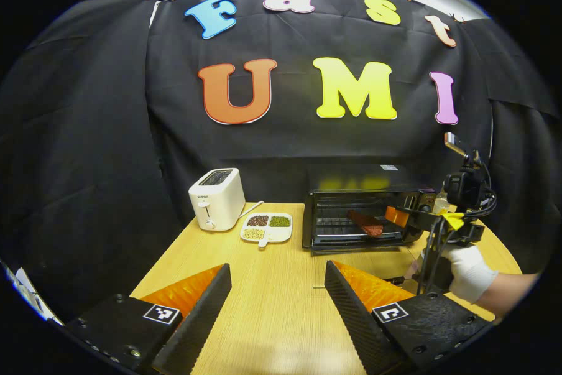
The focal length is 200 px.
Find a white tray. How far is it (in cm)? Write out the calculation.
Position in the image: (277, 234)
Edge pixels: (240, 229), (291, 229)
Size in pixels = 291 - 240 = 51 px
Physical size ≈ 14.8 cm
Depth = focal length × physical size / size in pixels = 200 × 14.8 / 51 = 58.0 cm
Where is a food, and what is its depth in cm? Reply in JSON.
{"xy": [365, 221], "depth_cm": 48.4}
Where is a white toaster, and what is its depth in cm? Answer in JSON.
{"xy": [216, 190], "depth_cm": 52.2}
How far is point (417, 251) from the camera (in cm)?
42.3
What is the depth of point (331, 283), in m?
0.125
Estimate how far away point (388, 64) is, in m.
0.593
